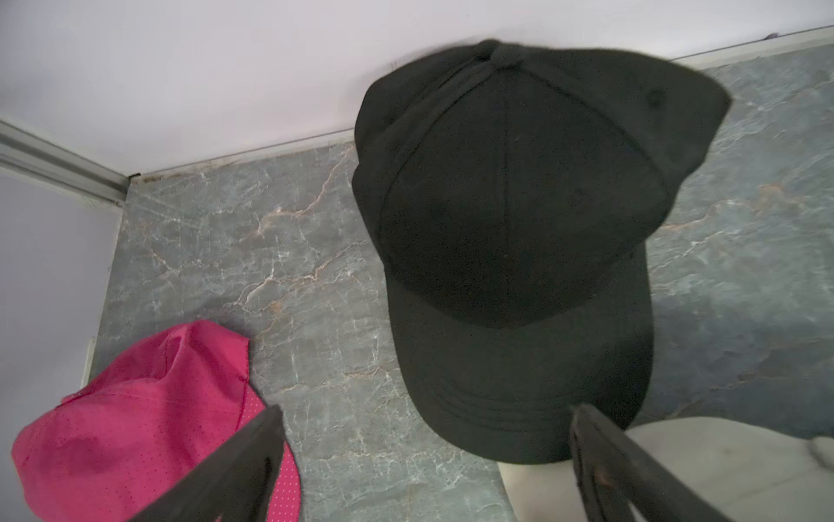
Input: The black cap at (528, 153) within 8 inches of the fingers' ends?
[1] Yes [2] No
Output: [1]
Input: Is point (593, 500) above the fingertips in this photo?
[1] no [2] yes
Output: [1]
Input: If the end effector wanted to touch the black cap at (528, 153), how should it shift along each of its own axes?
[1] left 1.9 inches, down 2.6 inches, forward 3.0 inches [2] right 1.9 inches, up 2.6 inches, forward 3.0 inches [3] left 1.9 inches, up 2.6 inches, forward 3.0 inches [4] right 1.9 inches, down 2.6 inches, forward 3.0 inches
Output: [2]
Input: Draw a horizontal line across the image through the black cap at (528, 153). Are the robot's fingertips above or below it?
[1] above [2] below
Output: [2]
